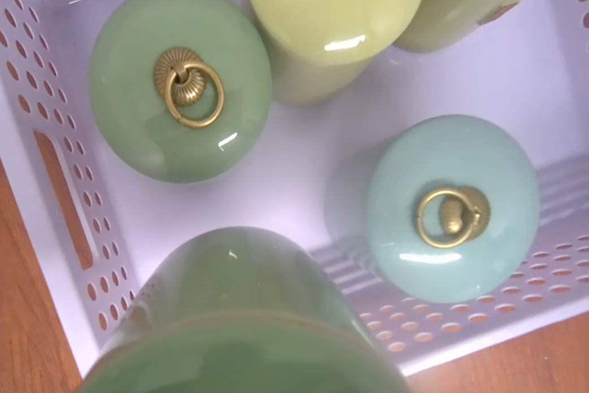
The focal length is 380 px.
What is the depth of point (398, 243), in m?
0.171
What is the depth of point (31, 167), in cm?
17.2
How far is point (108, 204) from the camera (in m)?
0.244
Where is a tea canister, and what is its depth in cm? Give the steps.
Pixel: (180, 75)
Endpoints: (90, 82), (270, 82)
Span in the image = 270 − 90 = 180 px
Actual span ≈ 7.9 cm
Depth = focal length × actual span ÷ span in the image = 380 × 7.9 ÷ 180 = 16.7 cm
